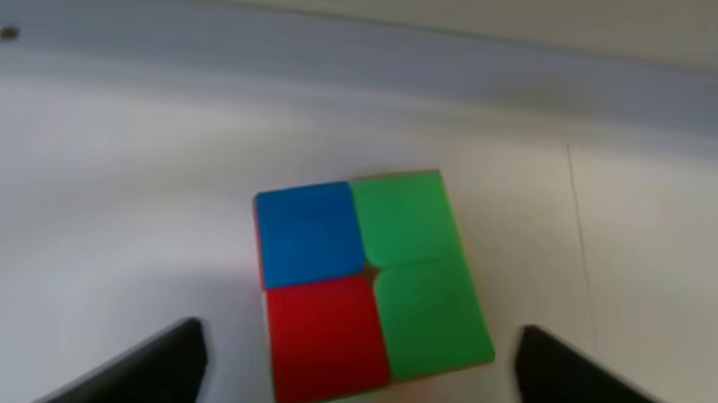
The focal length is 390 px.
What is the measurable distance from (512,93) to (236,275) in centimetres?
15.6

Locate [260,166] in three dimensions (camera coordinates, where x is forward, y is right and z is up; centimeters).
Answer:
(16.4, -4.1, 1.5)

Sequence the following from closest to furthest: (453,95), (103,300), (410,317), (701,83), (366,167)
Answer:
1. (410,317)
2. (103,300)
3. (366,167)
4. (453,95)
5. (701,83)

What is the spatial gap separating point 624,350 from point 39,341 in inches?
8.35

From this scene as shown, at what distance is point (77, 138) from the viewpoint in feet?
0.53

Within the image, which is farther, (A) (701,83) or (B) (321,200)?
(A) (701,83)

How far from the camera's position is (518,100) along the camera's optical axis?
193mm

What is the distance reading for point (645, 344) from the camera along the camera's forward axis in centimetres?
15.1

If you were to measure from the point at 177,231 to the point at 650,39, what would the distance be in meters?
0.24

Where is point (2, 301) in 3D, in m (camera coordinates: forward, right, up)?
(0.133, -0.122, -0.035)

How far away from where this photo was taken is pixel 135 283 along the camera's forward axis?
0.14 meters

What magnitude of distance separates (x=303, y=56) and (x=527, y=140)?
11.5cm

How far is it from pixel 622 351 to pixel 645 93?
5.44 inches

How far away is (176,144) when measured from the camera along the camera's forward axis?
16.5 centimetres

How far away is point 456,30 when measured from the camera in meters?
0.20

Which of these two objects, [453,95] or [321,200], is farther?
[453,95]

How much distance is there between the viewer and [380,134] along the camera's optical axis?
0.18m

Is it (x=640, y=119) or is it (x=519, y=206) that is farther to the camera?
(x=640, y=119)

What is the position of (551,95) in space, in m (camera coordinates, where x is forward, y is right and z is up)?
(0.197, 0.098, 0.054)

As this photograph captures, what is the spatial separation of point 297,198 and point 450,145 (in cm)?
9.8

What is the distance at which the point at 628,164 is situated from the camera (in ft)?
0.61

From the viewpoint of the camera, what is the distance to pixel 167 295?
5.49 inches

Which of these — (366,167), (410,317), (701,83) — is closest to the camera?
(410,317)
